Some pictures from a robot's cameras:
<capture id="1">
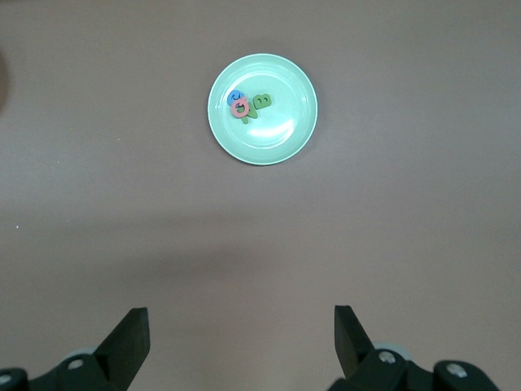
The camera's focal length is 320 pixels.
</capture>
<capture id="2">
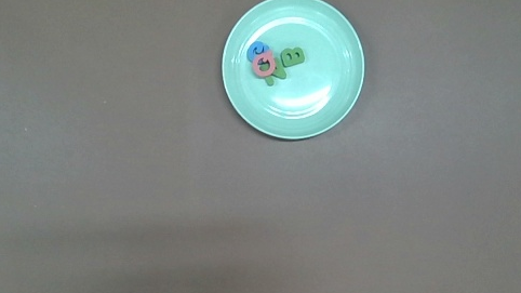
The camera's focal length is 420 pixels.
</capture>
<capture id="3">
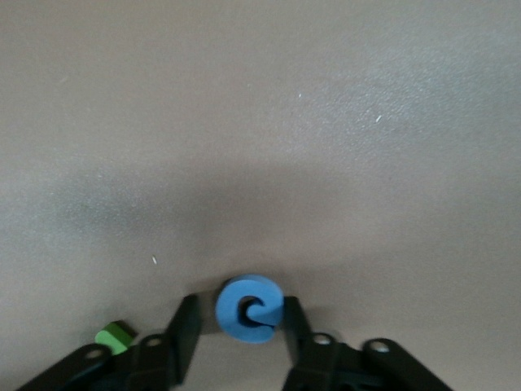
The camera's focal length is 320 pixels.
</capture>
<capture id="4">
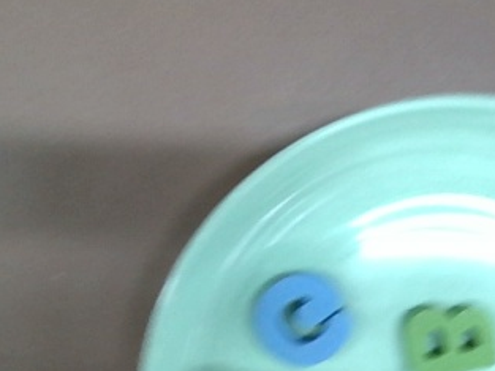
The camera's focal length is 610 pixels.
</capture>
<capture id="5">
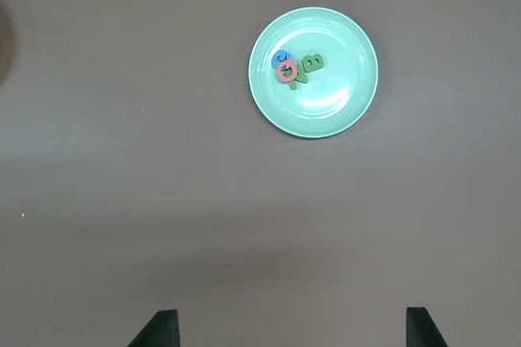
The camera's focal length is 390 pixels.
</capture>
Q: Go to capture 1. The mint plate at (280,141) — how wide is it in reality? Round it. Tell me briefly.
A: The mint plate at (280,141): about 20 cm.
